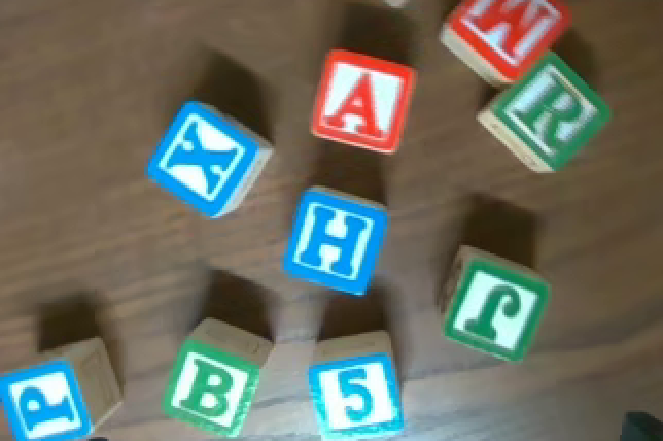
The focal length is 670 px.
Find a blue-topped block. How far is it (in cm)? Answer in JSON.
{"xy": [332, 252], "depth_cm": 23.0}
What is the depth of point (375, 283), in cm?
26.2
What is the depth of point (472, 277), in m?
0.229
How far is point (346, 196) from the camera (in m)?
0.230
